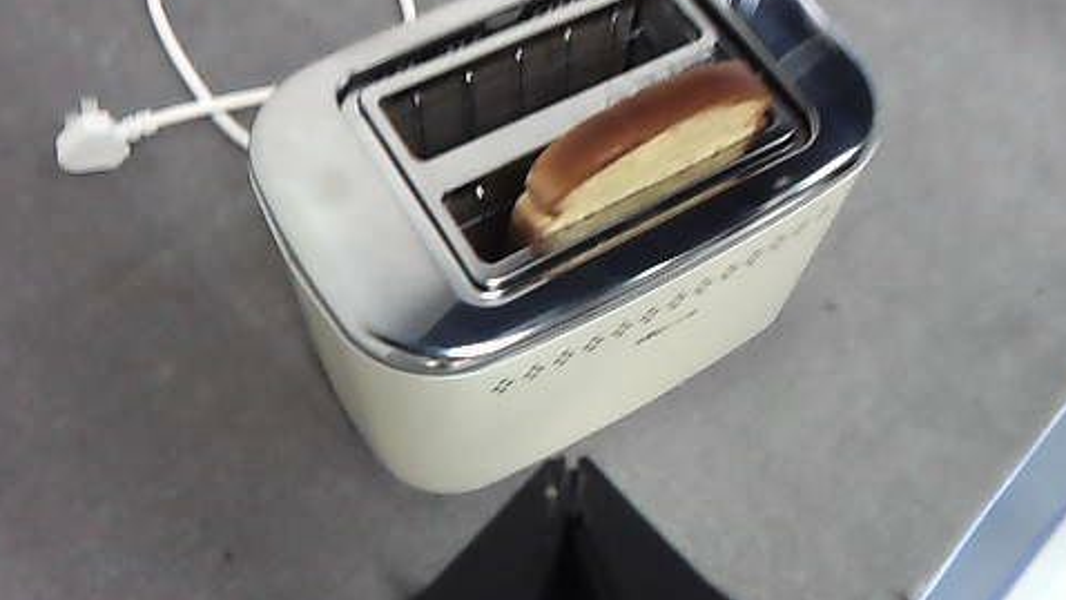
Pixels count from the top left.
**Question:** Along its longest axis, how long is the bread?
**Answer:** I'd put the bread at 10.7 centimeters.

